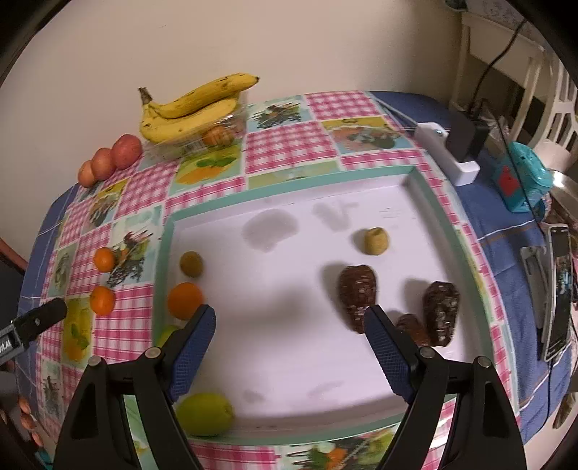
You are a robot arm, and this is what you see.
how far away is pixel 322,309 from the camera in this shot 182 millimeters
How far back from the lens is pixel 220,313? 193 millimeters
how far is pixel 182,140 from pixel 160,320 in real life 260 millimeters
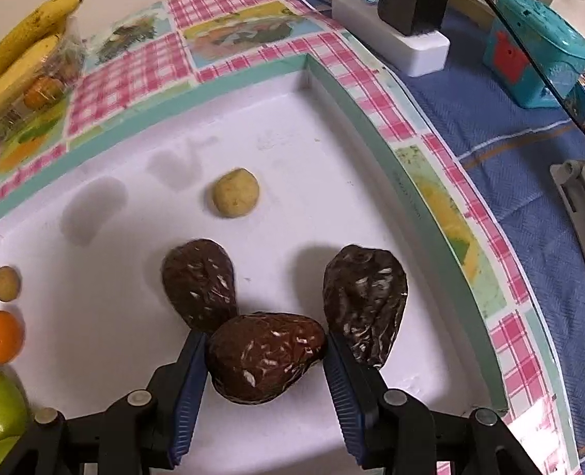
how far away is pixel 167,338 from the camera in this shot 146 millimeters
How far back from the lens is pixel 29,275? 167 millimeters
how far is pixel 275,380 from pixel 361,223 in real life 94 millimeters
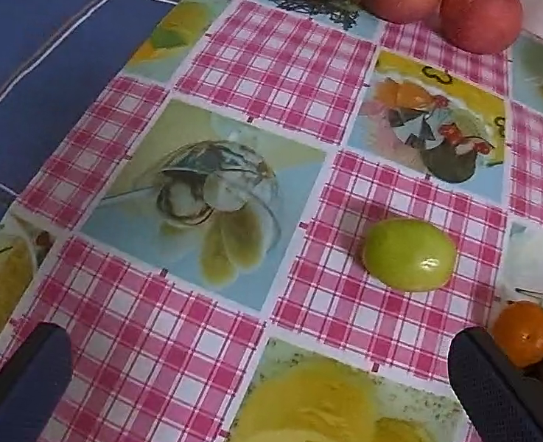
how far away is pixel 170,181 from the camera in this shot 266 millimeters
How far back from the lens is pixel 154,77? 306 millimeters
how far is pixel 170,181 from pixel 428,245 in real life 151 millimeters
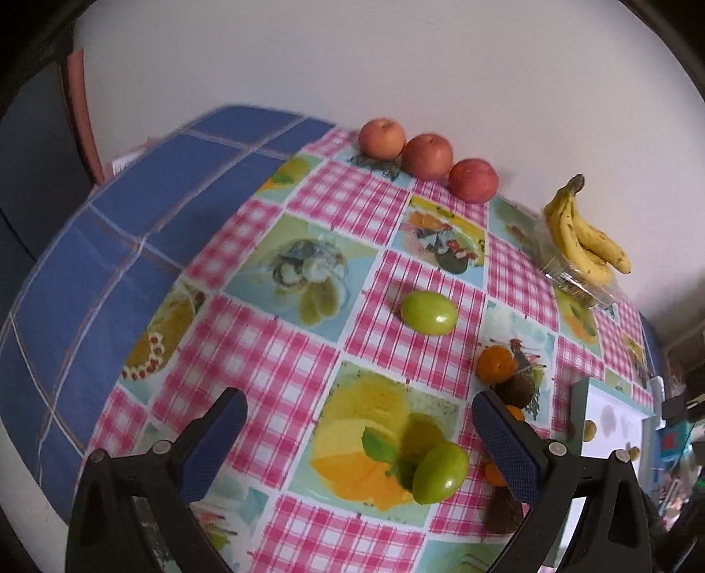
how far away is pixel 538,401 from the camera in this shot 233 millimeters
How far back from the lens is pixel 518,182? 375 millimeters
how far is pixel 518,182 from pixel 447,236 in real life 232 millimeters
